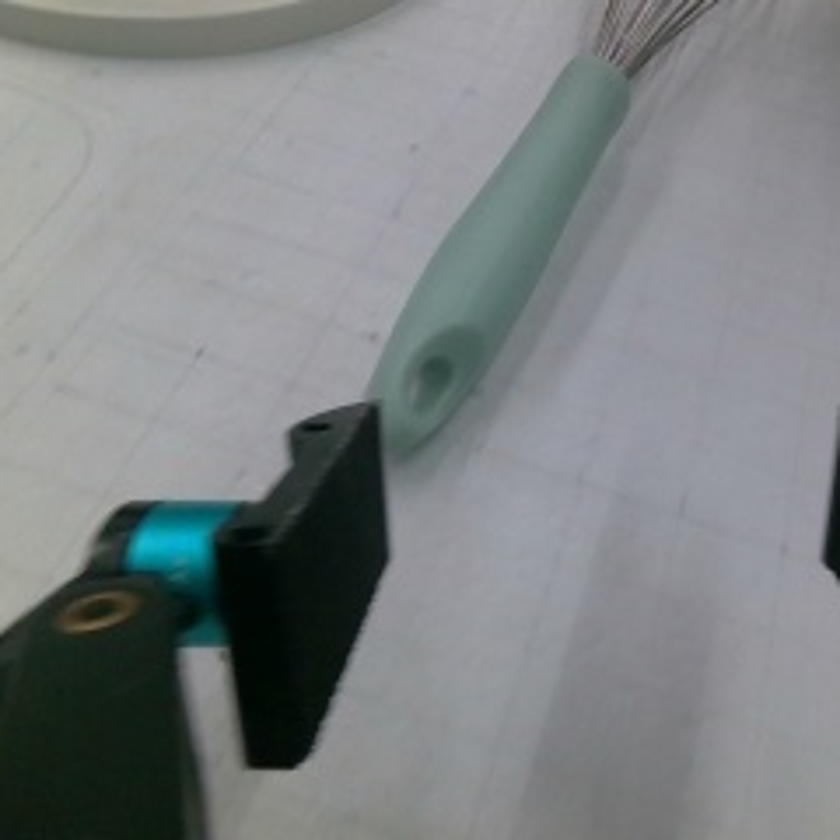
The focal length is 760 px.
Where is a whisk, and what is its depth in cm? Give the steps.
Pixel: (505, 218)
Endpoints: (485, 185), (562, 234)
Size in pixels = √((562 - 485)² + (234 - 185)²) = 91 px
True size ≈ 2.2 cm
Depth = focal length × true size / size in pixels = 760 × 2.2 / 91 = 18.4 cm
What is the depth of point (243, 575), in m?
0.066
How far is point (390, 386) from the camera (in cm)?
16.1
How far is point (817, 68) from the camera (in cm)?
26.7
